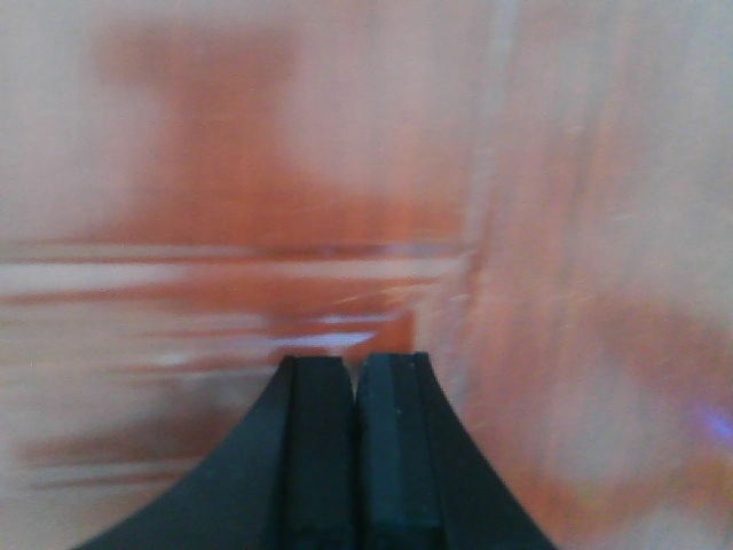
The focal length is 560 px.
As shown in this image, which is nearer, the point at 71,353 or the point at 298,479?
the point at 298,479

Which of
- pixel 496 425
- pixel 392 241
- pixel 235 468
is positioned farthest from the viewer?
pixel 496 425

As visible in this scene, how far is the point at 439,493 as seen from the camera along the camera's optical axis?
7.3cm

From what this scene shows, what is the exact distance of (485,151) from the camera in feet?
0.39

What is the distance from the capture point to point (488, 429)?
0.489ft

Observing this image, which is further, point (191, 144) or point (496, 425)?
point (496, 425)

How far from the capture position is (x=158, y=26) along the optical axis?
0.10 meters

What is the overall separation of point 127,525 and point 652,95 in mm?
124

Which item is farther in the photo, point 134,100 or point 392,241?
point 392,241

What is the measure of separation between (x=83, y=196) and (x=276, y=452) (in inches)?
2.53

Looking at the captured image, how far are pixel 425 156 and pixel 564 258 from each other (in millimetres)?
43

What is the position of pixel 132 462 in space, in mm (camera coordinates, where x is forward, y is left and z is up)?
(134, 52, -50)

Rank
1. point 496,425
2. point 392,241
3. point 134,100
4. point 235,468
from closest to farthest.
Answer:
point 235,468 < point 134,100 < point 392,241 < point 496,425

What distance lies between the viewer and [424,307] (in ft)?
0.43

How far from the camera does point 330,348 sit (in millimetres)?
131

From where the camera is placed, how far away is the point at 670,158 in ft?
0.42

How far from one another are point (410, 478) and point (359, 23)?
3.11 inches

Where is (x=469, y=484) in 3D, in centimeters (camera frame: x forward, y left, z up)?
(7.5, -1.5, -3.1)

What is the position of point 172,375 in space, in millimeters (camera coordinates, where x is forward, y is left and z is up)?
(128, 41, -28)

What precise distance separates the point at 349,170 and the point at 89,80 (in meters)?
0.05

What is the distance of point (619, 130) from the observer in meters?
0.12

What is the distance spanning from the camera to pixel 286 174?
115 mm

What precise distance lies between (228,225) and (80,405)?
0.175ft
